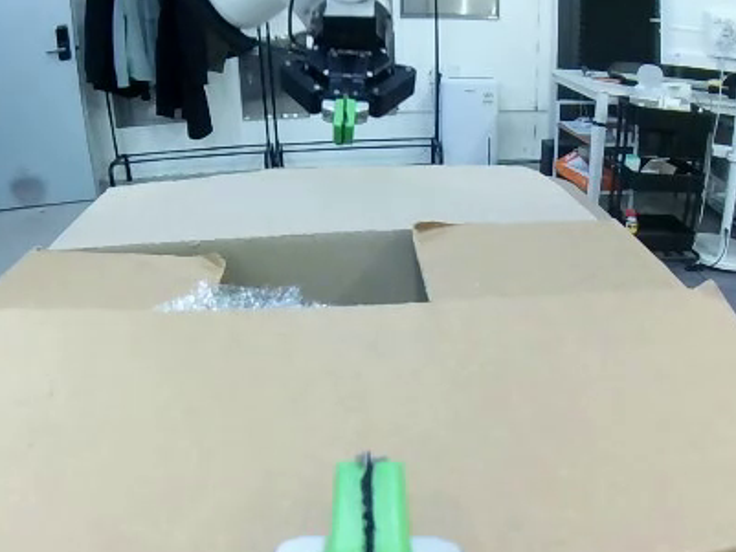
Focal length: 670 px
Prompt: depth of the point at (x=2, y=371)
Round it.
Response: Approx. 0.2 m.

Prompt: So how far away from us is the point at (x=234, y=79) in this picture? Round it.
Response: Approx. 3.7 m.

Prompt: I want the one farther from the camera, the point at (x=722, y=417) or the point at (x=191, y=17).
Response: The point at (x=191, y=17).

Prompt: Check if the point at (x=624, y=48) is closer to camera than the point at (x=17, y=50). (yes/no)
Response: No.

